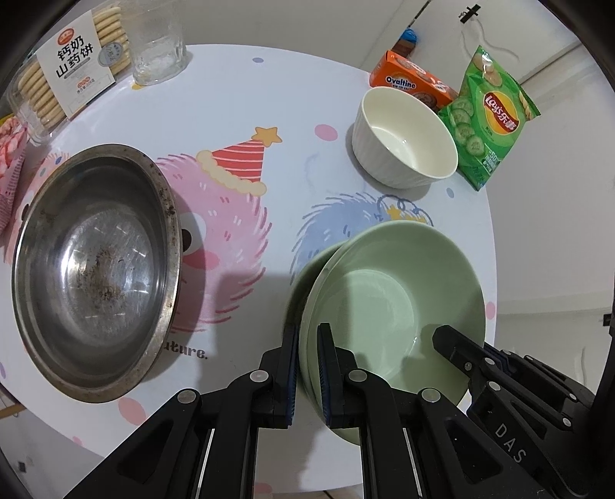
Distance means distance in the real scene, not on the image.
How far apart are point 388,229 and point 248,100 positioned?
0.703 feet

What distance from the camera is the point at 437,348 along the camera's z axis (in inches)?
5.39

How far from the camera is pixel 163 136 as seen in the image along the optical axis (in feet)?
0.574

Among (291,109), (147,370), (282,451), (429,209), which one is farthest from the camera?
(429,209)

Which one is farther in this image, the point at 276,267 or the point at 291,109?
the point at 291,109

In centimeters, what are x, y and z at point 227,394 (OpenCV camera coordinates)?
(-2.7, 4.1, 6.7)

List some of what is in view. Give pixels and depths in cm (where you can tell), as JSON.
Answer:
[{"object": "orange Ovaltine box", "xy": [411, 80], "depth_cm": 21.8}, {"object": "round table", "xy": [230, 114], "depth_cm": 19.5}, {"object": "pale green bowl", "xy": [388, 299], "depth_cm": 15.9}, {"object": "glass", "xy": [157, 50]}, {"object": "white ribbed bowl", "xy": [407, 141], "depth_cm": 23.8}, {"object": "biscuit pack", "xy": [73, 69]}]

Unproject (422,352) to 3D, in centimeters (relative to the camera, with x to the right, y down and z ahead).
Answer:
(8.2, 6.0, 15.0)

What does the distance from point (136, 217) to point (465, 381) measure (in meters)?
0.265

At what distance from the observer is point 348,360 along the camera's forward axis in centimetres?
9.0

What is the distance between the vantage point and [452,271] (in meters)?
0.128

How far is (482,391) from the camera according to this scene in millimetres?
73

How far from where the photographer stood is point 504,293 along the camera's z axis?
806 millimetres

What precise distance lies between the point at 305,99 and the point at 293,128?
54 mm

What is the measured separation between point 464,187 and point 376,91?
186 mm

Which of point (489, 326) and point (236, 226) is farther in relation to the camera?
point (489, 326)

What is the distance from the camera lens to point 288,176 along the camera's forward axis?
0.659ft

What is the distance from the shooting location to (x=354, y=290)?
15.2 cm
